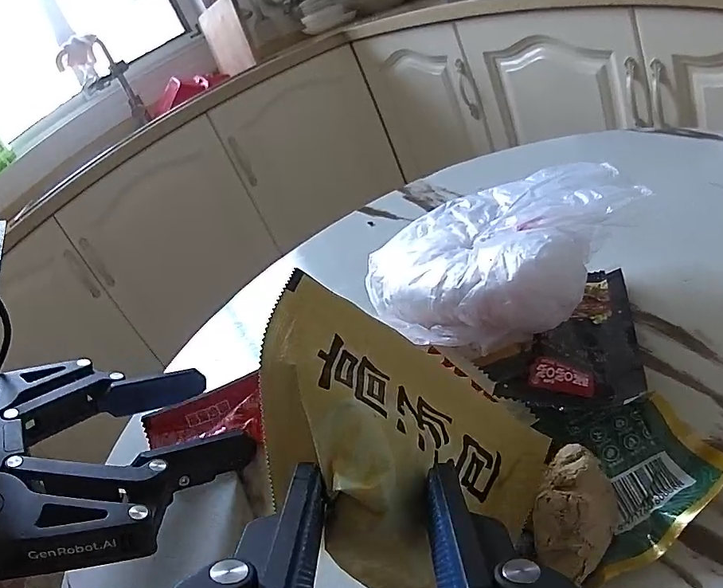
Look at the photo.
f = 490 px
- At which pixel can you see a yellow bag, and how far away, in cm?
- (x=399, y=413), 11.7cm
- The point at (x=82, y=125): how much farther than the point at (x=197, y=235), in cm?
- about 21.0cm
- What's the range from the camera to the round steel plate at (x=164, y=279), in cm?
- round steel plate not found
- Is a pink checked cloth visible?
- no
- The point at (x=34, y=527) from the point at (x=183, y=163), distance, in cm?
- about 112.3cm
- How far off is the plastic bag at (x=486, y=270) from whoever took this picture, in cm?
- about 16.4cm
